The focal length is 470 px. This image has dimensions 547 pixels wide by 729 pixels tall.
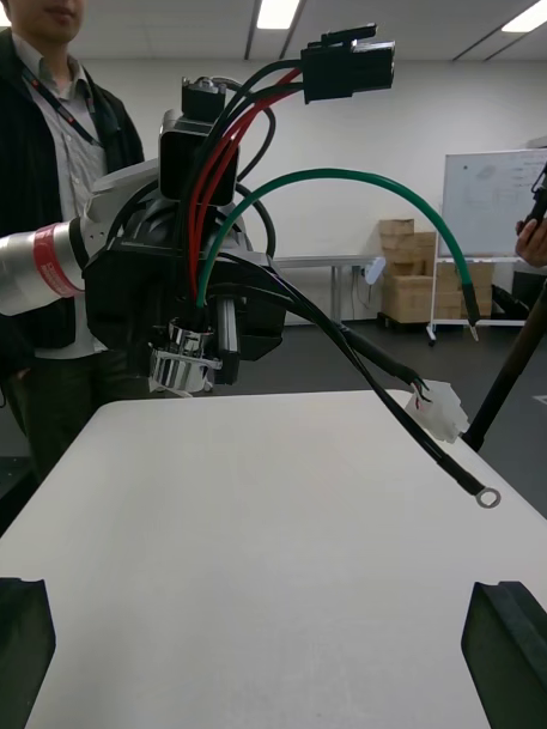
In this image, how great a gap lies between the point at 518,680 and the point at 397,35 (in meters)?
5.398

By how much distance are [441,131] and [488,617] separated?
19.162 ft

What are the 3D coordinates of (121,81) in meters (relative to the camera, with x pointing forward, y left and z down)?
(4.675, 1.530, -2.844)

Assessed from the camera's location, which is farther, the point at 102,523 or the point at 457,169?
the point at 457,169

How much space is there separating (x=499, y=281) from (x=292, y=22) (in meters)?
3.241

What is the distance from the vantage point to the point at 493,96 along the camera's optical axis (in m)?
5.016

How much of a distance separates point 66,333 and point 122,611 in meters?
0.750

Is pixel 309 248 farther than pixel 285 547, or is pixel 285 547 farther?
pixel 309 248

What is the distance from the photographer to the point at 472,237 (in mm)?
4460

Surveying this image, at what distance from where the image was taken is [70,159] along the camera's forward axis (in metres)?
1.017

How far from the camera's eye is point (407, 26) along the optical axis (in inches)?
166.02

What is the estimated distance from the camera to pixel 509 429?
2.687m

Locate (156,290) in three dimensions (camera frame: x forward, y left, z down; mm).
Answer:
(268, 67, -42)

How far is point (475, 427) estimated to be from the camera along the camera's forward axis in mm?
1161

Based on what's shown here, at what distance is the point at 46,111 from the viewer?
982 millimetres

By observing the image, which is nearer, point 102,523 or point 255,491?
point 102,523

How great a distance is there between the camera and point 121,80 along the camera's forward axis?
15.329ft
